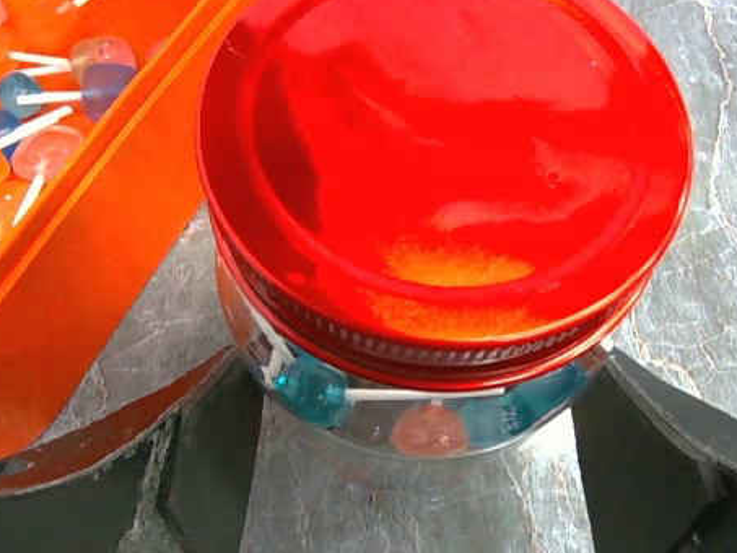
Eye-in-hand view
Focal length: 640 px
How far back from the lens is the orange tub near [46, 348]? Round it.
~18 centimetres
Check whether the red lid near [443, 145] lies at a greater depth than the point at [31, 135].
no
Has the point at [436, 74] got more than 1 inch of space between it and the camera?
yes
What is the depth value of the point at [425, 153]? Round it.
~8 centimetres
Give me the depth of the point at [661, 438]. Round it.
~9 centimetres
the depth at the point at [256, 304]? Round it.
~8 centimetres
